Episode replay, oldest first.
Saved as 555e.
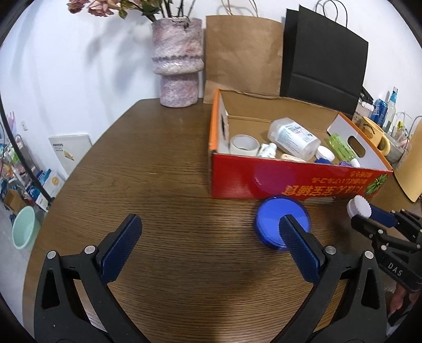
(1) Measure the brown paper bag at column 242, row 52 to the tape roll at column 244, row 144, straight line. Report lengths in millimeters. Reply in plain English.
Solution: The actual distance between the brown paper bag at column 242, row 52 and the tape roll at column 244, row 144 is close to 262 millimeters.
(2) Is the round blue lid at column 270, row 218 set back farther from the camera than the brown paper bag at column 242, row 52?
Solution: no
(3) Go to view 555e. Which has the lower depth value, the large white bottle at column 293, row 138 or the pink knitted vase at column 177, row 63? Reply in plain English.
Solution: From the camera's viewpoint, the closer of the large white bottle at column 293, row 138 and the pink knitted vase at column 177, row 63 is the large white bottle.
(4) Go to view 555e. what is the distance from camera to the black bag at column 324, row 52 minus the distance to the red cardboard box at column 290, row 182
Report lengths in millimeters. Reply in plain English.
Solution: Depth-wise, the black bag at column 324, row 52 exceeds the red cardboard box at column 290, row 182 by 82 millimeters.
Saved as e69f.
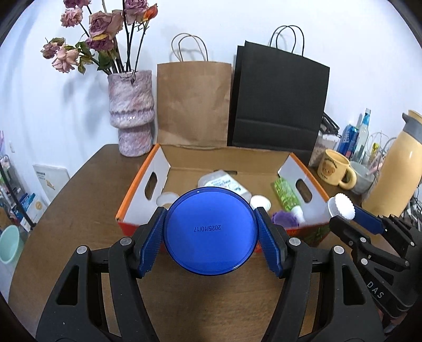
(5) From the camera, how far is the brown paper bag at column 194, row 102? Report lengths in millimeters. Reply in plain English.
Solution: The camera is separated from the brown paper bag at column 194, row 102 by 395 millimeters.
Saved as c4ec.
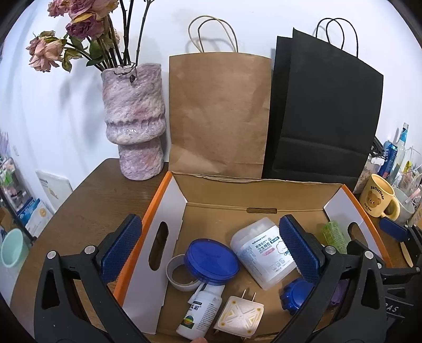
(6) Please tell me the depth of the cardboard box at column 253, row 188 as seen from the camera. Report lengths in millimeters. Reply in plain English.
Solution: From the lens, the cardboard box at column 253, row 188 is about 252 millimeters away.
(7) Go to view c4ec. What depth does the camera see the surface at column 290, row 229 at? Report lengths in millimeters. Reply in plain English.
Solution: The range from the camera to the surface at column 290, row 229 is 86 millimeters.
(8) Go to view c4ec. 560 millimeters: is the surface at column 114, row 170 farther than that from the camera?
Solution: no
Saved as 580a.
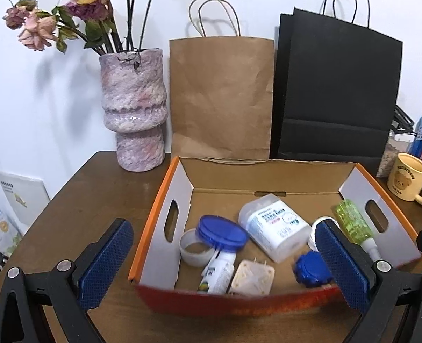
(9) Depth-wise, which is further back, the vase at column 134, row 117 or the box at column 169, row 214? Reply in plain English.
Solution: Given the vase at column 134, row 117 and the box at column 169, row 214, the farther one from the lens is the vase.
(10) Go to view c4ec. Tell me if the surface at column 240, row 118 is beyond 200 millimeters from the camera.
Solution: yes
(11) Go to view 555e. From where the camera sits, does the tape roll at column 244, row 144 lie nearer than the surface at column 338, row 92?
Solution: yes
